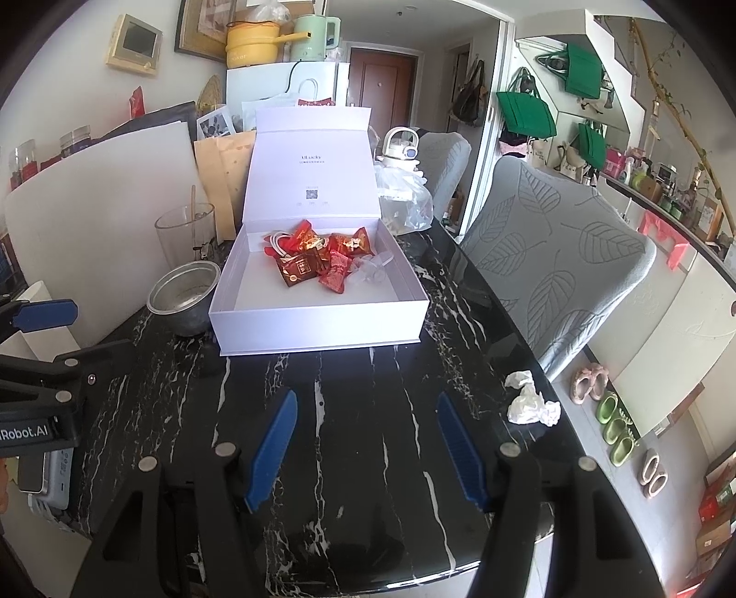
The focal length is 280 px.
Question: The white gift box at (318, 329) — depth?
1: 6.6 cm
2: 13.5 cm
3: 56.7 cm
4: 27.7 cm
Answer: 4

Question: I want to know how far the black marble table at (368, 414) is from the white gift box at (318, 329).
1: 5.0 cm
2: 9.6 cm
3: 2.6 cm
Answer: 2

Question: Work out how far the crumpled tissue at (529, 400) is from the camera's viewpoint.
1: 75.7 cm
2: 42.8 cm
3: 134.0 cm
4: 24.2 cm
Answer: 4

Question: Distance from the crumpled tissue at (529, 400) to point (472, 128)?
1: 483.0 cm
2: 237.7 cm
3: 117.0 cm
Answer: 2

